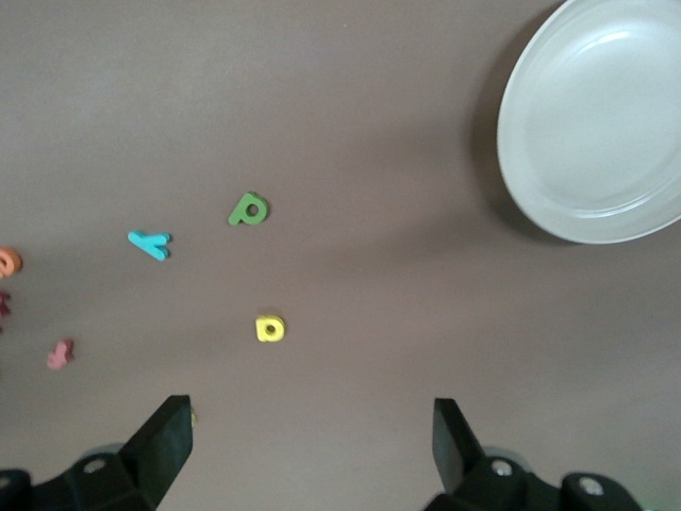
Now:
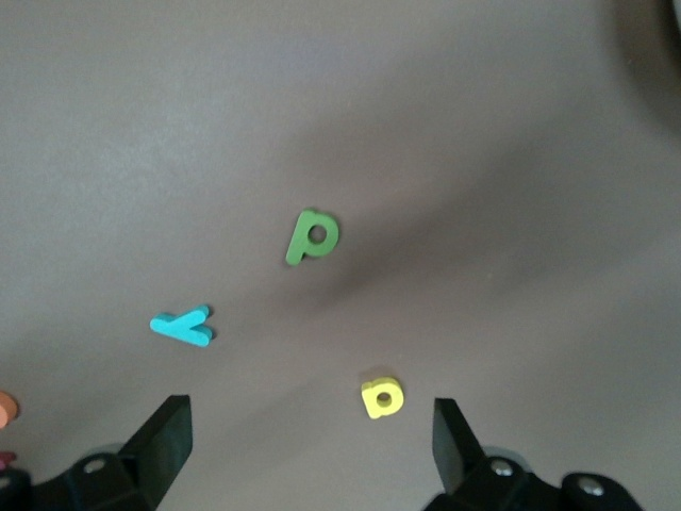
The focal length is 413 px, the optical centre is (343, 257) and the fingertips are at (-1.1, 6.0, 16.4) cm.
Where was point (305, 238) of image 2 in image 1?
[244, 211]
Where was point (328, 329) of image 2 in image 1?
[244, 273]
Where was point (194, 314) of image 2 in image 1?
[159, 237]
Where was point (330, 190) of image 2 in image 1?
[268, 184]
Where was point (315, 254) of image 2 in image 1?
[248, 222]
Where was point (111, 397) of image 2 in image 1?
[88, 276]
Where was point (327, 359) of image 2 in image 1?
[239, 292]
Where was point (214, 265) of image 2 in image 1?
[181, 209]
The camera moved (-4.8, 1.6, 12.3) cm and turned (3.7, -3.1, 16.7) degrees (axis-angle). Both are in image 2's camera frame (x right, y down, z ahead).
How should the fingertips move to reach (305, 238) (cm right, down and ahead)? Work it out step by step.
Match in image 1: (244, 211)
Lens distortion: small
Corrected for the turn = (244, 211) rotated by (-3.7, 3.1, -16.7) degrees = (262, 265)
Disparity in x = 262 - 305 = -43 px
Pixels from centre = 262 - 343 = -81 px
Depth = (focal length × move right - pixels from centre × move ahead) / disparity = (413 × (-4.8) - (-81) × 12.3) / (-43) = (-1982.4 - (-996.3)) / (-43) = -986.1 / (-43) = 22.9 cm
Right of the camera = (x - centre x) × depth / focal length = (305 - 343) × 22.9 / 413 = -2.1 cm
Down from the camera = (y - centre y) × depth / focal length = (238 - 257) × 22.9 / 413 = -1.1 cm
From the fingertips = (right, down, depth) - fingertips = (-2.1, -1.1, 22.9) - (-1.1, 6.0, 16.4) = (-1.0, -7.1, 6.5) cm
Between the fingers? no
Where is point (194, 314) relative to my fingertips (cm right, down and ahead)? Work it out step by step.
Match in image 1: (159, 237)
Lens distortion: small
Corrected for the turn = (159, 237) rotated by (-3.7, 3.1, -16.7) degrees = (190, 313)
Disparity in x = 190 - 194 = -4 px, too small to triangulate
Depth ≈ 23.8 cm
Right of the camera = (x - centre x) × depth / focal length = (194 - 343) × 23.8 / 413 = -8.6 cm
Down from the camera = (y - centre y) × depth / focal length = (314 - 257) × 23.8 / 413 = 3.3 cm
From the fingertips = (right, down, depth) - fingertips = (-8.6, 3.3, 23.8) - (-1.1, 6.0, 16.4) = (-7.5, -2.7, 7.4) cm
Between the fingers? no
